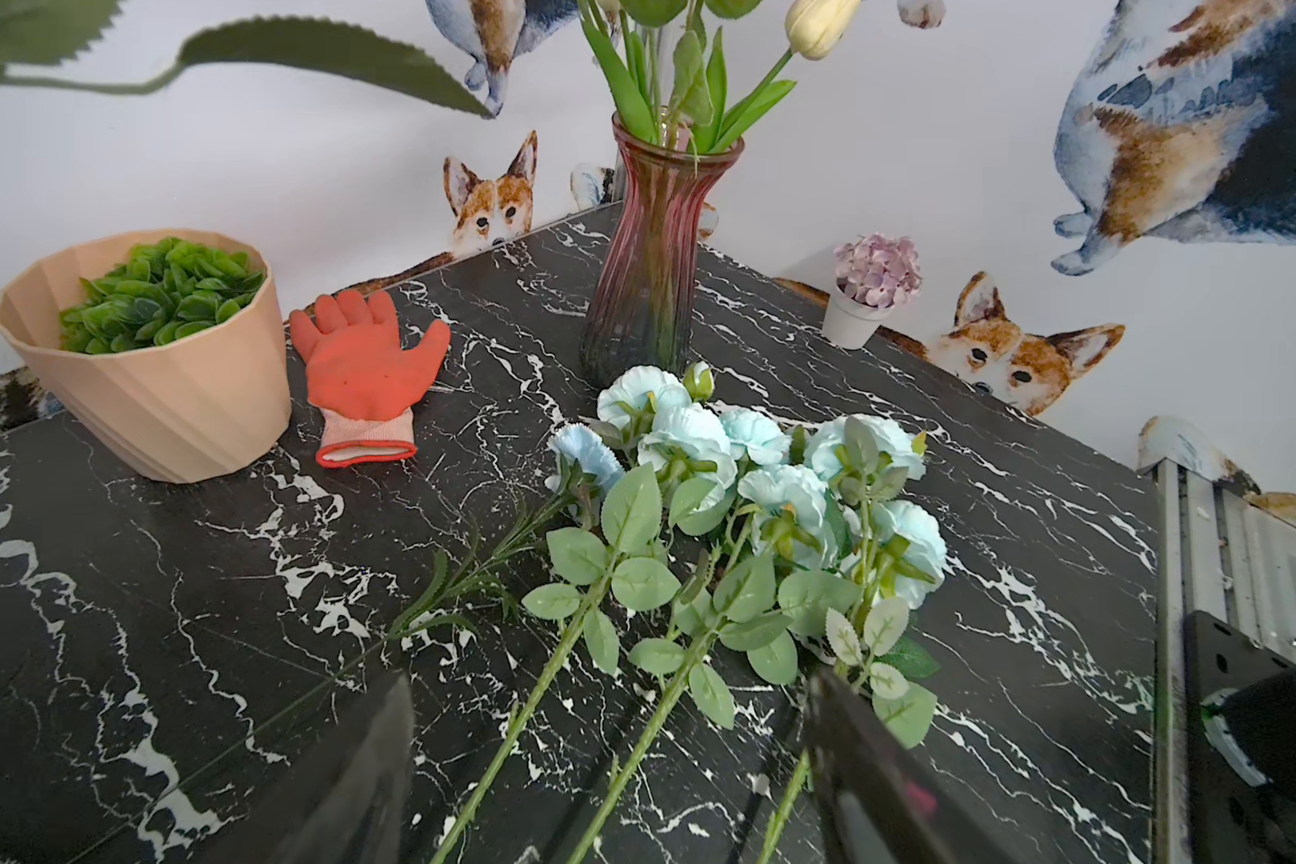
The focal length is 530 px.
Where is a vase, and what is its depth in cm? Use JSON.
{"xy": [647, 286], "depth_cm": 42.7}
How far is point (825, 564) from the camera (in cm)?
35.9
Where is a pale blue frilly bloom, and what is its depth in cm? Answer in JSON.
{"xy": [641, 382], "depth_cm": 42.5}
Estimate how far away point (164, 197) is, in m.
0.407
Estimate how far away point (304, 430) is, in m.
0.416
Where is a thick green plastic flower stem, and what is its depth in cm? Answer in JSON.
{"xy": [599, 586], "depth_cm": 30.6}
